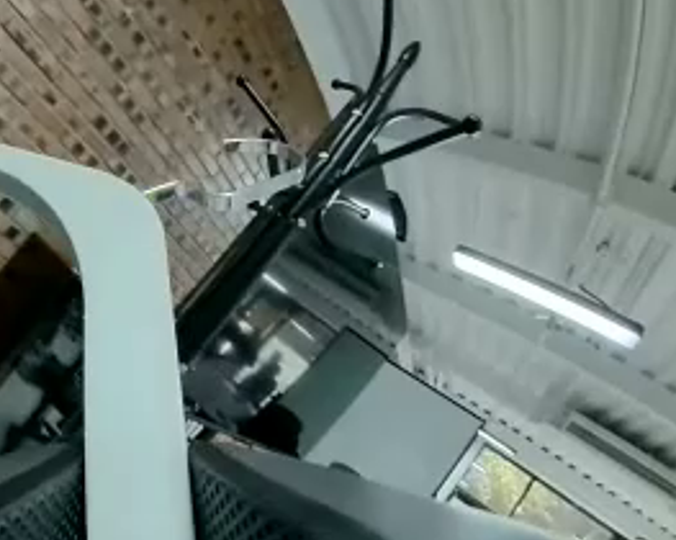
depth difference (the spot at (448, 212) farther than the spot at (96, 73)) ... 1.9 meters.
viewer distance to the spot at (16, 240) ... 0.9 meters.
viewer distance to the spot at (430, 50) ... 1.9 meters.
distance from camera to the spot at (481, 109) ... 2.0 meters.
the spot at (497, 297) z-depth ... 3.4 meters.
